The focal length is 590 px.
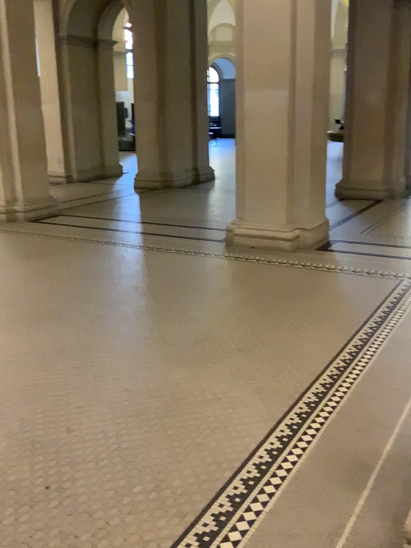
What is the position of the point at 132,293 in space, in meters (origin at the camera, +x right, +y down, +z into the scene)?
(-0.62, 0.16, 4.94)

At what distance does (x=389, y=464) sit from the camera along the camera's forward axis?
2.60 metres

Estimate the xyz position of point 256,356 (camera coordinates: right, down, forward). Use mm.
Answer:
(317, 513, 3704)

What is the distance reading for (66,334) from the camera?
13.4 feet

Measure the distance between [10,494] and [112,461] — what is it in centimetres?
45

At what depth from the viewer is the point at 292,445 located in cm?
275

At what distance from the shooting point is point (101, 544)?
2.14 metres

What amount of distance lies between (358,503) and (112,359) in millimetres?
1798

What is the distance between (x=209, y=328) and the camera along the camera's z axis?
4.16 meters

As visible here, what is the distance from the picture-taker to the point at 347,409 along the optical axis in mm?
3072

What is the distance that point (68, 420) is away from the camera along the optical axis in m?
2.96

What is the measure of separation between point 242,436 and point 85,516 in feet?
2.80

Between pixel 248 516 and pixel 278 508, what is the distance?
0.13 metres

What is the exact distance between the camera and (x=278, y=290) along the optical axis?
4.95 meters

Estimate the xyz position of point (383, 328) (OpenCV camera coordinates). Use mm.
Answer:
(1213, 373, 4082)

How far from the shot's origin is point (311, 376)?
11.3 ft
